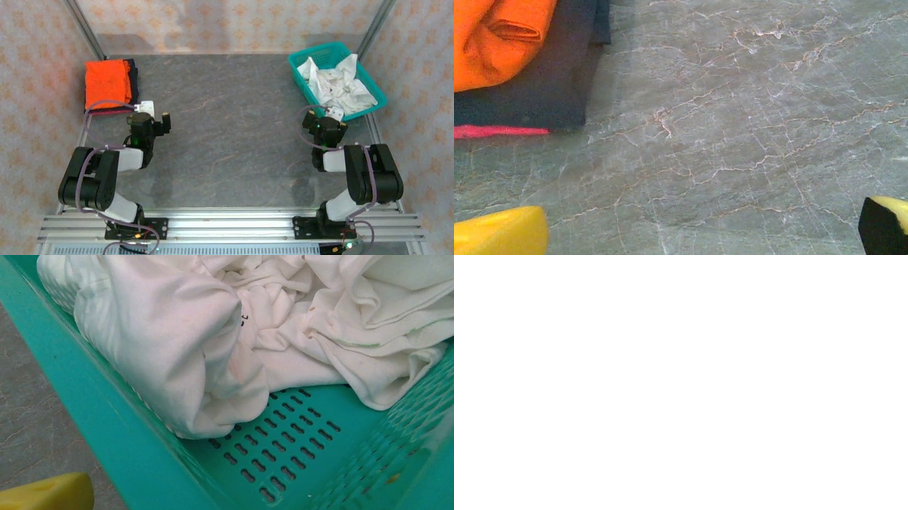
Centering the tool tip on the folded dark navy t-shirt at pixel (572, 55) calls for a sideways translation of 2.9 inches to the left.
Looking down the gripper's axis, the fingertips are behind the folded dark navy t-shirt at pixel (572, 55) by 4.0 inches.
